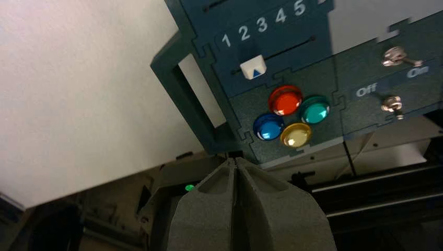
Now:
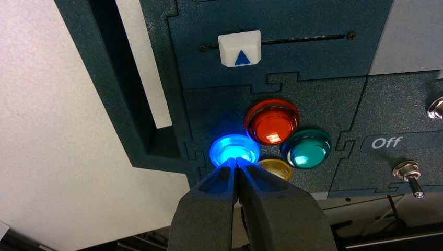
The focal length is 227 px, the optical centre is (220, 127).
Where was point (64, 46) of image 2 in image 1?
out of view
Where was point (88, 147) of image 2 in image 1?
[68, 58]
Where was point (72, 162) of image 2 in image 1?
[49, 77]
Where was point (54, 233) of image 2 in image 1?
[16, 173]
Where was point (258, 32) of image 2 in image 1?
moved
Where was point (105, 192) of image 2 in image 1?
[80, 119]
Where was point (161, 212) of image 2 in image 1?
[136, 149]
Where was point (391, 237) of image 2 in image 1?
[346, 181]
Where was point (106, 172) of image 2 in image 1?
[85, 92]
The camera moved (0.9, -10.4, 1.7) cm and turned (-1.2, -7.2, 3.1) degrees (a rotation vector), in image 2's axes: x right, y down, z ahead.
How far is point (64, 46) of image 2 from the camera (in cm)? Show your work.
Match in image 1: out of view, so can't triangulate
Depth by eye ≈ 19.7 cm
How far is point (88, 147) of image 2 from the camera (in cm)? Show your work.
Match in image 1: (68, 58)
Lens distortion: small
Without the rotation = (68, 58) rotated by (1.2, 7.2, -3.1) degrees = (102, 65)
Parallax in y = 65 - 147 = -82 px
Pixels from centre = 65 - 127 = -62 px
Depth = (focal length * move down - pixels from centre * move ahead) / parallax = (227 * (-10.4) - (-62) * 1.7) / (-82) = (-2360.8 - (-105.4)) / (-82) = -2255.4 / (-82) = 27.5 cm
